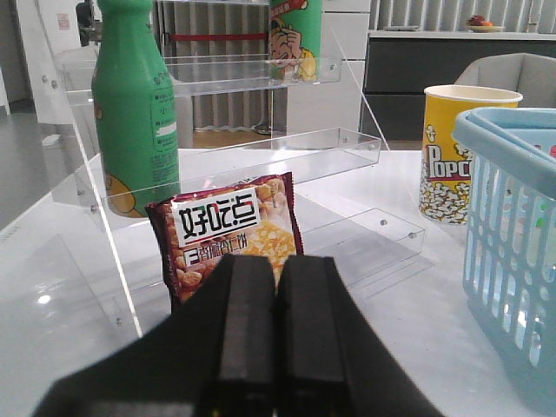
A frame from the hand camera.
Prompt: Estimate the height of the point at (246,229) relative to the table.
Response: around 9.1 centimeters

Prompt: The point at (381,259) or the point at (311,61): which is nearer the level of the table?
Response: the point at (381,259)

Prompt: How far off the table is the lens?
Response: around 26.5 centimeters

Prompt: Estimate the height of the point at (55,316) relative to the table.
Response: around 0.0 centimeters

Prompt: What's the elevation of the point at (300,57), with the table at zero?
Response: around 22.2 centimeters

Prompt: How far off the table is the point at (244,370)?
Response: around 21.1 centimeters

